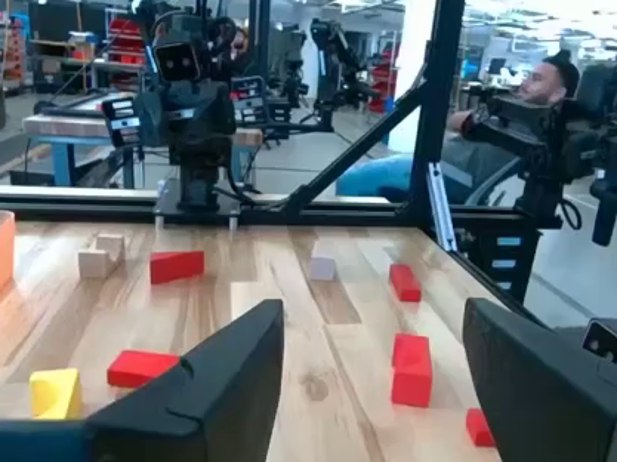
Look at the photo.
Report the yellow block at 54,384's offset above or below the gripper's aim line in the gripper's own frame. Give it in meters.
The gripper should go 0.147 m down.
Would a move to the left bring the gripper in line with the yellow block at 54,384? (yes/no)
yes
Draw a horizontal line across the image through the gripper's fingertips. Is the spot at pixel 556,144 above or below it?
In the image, the spot at pixel 556,144 is above the gripper's fingertips.
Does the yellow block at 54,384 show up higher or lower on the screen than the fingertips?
In the picture, the yellow block at 54,384 appears lower than the fingertips.
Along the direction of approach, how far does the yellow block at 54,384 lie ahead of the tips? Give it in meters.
Something like 0.172 m.
